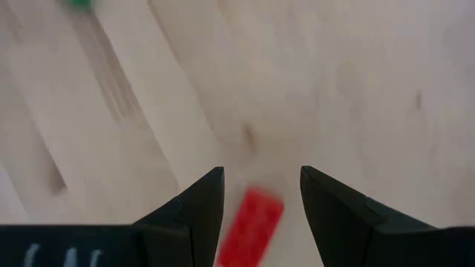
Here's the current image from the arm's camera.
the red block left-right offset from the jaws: Left: 1 millimetre
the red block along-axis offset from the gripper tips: 53 millimetres
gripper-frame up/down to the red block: Down: 75 millimetres
